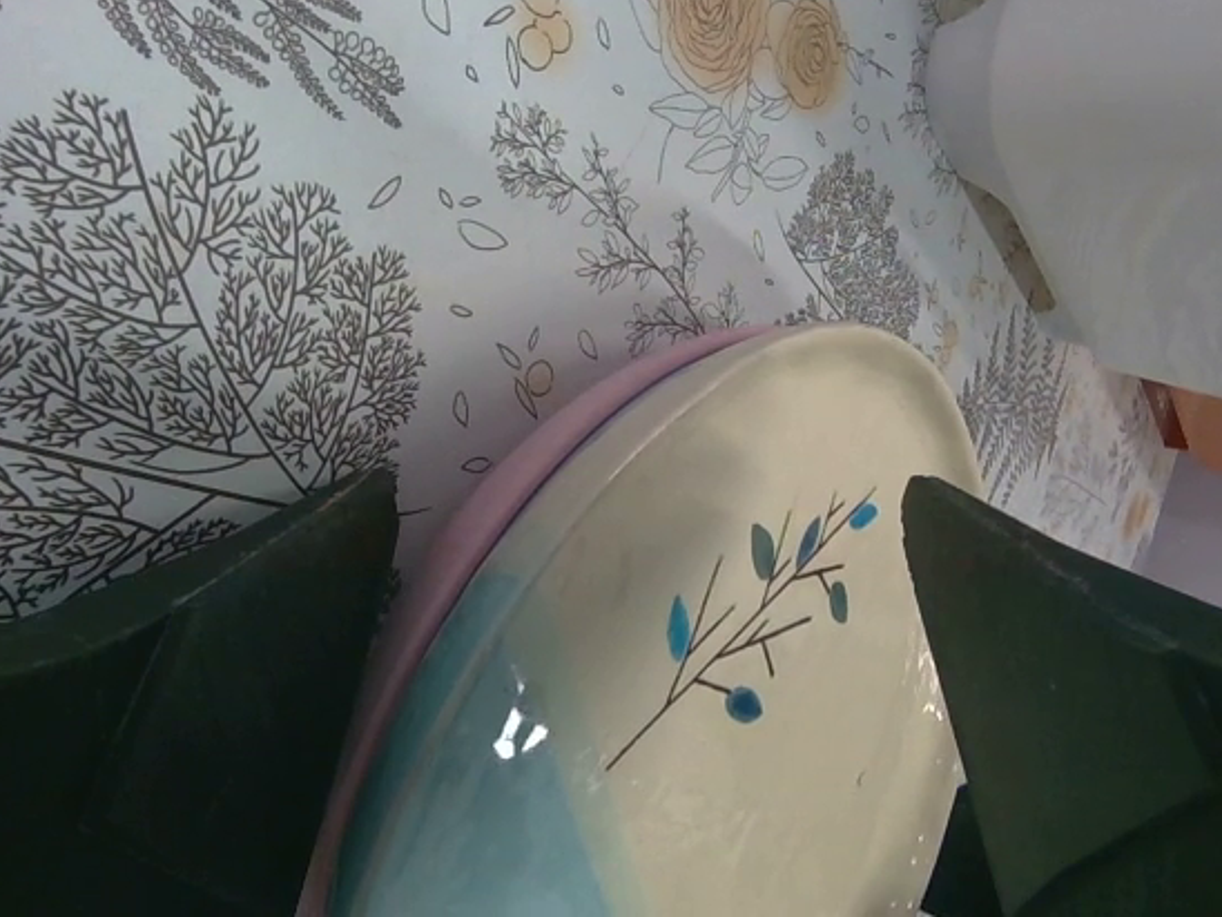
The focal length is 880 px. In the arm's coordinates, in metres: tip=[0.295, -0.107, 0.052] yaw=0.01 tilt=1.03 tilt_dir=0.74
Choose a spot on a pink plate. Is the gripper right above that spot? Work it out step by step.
Pink plate: pixel (366, 728)
Where the gripper would land: (501, 449)
Error right in the picture ≈ -0.049 m
Error up in the picture ≈ -0.024 m
Picture right, in the arm's axes = (cos(yaw), sin(yaw)) = (cos(0.01), sin(0.01)) = (1.000, 0.010)
Picture up, in the arm's axes = (-sin(yaw), cos(yaw)) = (-0.010, 1.000)
Move = error right * picture right + error up * picture up = -0.049 * (1.000, 0.010) + (-0.024) * (-0.010, 1.000) = (-0.049, -0.024) m
Goal = tip + move = (0.295, -0.107) + (-0.049, -0.024) = (0.246, -0.131) m
Distance to move = sqrt((-0.049)^2 + (-0.024)^2) = 0.055 m
Lined up (within 0.02 m)? 0.055 >= 0.02, so no
